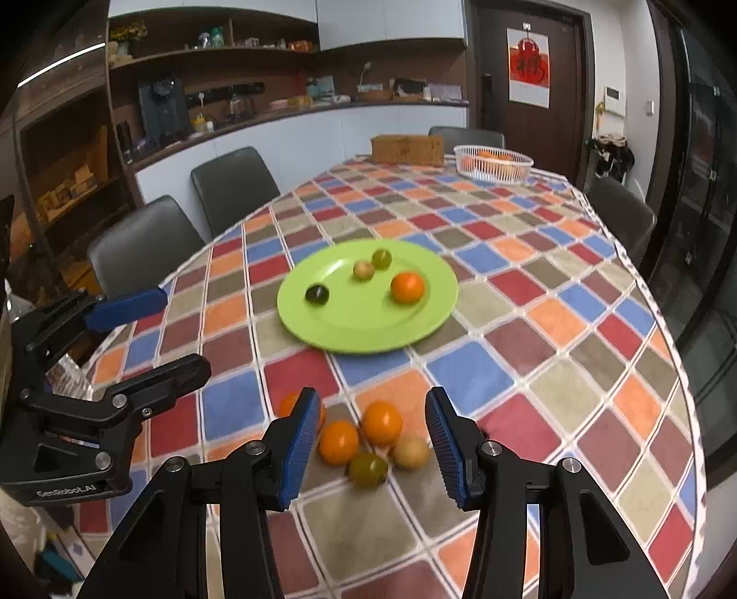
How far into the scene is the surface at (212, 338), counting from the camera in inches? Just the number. 12.7
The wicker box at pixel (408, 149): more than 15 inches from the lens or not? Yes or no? Yes
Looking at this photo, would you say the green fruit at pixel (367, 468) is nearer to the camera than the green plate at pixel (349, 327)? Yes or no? Yes
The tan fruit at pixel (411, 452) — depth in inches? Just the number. 7.4
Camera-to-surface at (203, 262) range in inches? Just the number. 19.0
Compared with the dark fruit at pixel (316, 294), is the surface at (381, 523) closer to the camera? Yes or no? Yes
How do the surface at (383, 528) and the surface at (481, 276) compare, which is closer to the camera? surface at (383, 528)
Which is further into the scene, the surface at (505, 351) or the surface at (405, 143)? surface at (405, 143)
